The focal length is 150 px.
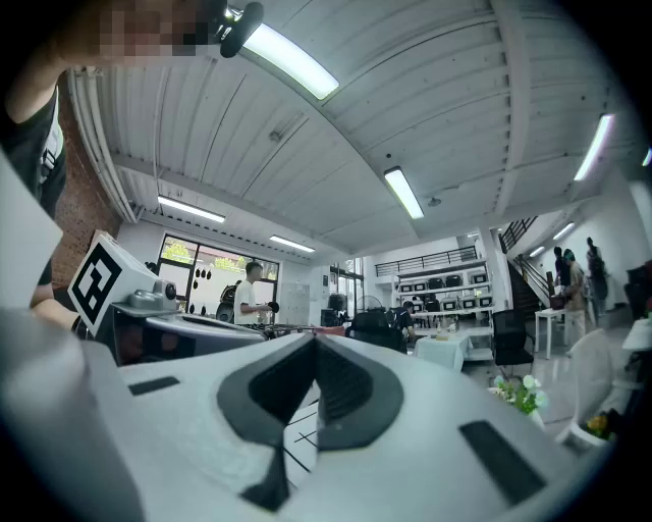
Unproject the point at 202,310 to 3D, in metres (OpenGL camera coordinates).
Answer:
(-3.025, -1.312, -3.286)

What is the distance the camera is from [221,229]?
347.9 cm

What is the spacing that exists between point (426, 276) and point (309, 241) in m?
2.771

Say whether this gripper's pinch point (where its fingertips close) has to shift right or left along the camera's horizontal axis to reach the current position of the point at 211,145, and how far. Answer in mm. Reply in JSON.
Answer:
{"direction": "left", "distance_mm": 1319}

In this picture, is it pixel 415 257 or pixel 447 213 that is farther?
pixel 415 257

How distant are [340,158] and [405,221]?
5.900 feet

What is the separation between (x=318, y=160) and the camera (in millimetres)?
1718

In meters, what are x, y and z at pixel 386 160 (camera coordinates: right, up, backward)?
(0.836, 1.241, -1.649)

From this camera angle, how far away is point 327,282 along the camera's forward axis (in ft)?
18.435

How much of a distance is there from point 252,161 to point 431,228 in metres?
3.739

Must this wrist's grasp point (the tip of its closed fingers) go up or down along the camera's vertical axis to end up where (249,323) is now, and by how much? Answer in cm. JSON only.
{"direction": "down", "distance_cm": 73.1}

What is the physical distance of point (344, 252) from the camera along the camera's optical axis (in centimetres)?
420.4

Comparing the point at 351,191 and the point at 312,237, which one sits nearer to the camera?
the point at 351,191

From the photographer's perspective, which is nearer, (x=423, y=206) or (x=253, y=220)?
(x=423, y=206)

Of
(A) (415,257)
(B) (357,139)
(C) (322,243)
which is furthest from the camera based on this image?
(A) (415,257)

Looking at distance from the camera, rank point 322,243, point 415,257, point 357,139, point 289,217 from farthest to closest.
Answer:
point 415,257, point 322,243, point 289,217, point 357,139

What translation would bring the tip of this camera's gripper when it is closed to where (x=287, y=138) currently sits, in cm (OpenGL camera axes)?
(-34.7, 138.8, -131.2)

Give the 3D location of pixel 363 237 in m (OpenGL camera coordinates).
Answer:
(1.038, 0.540, -3.602)

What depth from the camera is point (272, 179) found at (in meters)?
2.033

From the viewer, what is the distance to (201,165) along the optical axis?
1.654 m

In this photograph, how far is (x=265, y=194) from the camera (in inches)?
91.88

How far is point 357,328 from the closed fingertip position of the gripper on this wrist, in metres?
1.415

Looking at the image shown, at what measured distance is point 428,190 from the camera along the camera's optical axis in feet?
6.583

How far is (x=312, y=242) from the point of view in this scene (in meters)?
3.912

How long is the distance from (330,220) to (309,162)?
139.7 centimetres

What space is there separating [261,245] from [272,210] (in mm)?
1903

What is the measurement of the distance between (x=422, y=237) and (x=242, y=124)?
395.0 centimetres
